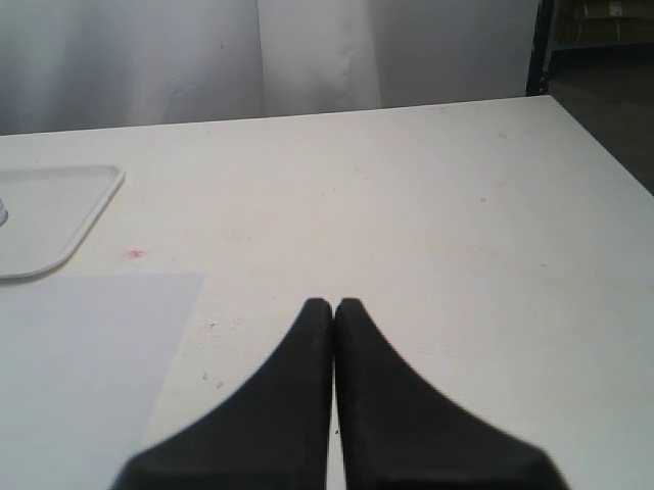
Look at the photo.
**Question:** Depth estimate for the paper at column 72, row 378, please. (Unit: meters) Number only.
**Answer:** 0.332

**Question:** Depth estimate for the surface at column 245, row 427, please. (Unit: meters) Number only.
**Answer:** 0.064

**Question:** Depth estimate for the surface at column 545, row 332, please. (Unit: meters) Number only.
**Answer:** 0.339

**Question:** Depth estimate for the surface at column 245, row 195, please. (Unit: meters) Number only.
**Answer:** 0.511

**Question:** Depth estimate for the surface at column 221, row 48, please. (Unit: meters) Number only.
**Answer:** 0.733

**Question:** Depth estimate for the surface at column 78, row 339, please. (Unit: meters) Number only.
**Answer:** 0.360

